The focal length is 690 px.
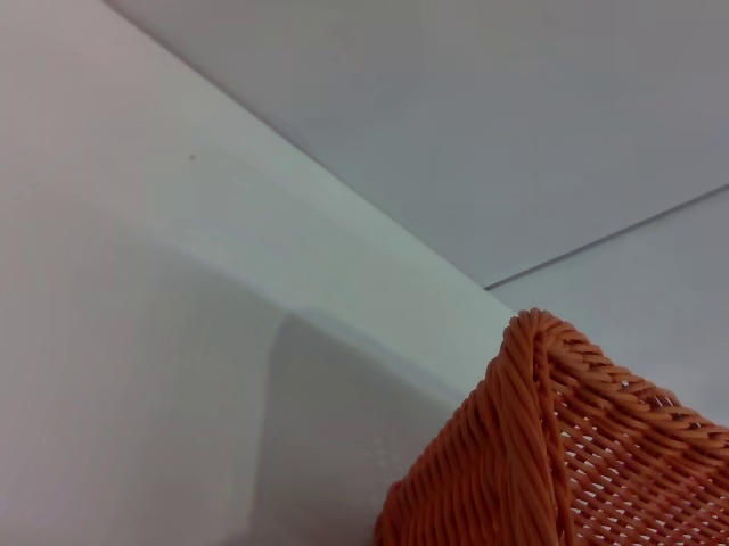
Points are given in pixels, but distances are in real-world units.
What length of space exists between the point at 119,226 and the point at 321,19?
0.422 ft

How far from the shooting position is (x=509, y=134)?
1.172ft

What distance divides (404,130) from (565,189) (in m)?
0.107

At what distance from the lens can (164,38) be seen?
305 millimetres

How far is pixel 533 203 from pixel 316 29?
0.560 feet

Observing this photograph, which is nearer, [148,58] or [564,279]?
[148,58]

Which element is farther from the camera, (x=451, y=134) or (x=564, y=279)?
(x=564, y=279)

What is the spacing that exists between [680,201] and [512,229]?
0.097 m

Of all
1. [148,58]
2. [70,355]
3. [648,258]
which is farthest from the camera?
[648,258]

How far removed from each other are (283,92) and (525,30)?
0.370 ft

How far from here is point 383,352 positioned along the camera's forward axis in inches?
13.54

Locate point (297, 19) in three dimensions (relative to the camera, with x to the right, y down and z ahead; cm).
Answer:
(-2.5, -10.9, 29.7)

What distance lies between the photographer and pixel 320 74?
1.050 feet

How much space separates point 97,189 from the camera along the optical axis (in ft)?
0.774

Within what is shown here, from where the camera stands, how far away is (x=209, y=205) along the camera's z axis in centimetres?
28.3

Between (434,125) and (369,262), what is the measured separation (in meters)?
0.079

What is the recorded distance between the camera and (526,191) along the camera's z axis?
39.5 cm

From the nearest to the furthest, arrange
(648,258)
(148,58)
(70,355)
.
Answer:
1. (70,355)
2. (148,58)
3. (648,258)

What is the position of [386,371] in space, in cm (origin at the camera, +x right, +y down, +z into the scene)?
(1.5, 4.7, 33.8)

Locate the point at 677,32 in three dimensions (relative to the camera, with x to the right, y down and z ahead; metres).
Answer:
(0.143, -0.109, 0.312)

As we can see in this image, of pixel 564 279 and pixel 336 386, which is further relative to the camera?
pixel 564 279

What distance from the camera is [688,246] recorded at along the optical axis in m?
0.452

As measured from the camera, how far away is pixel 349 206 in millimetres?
378
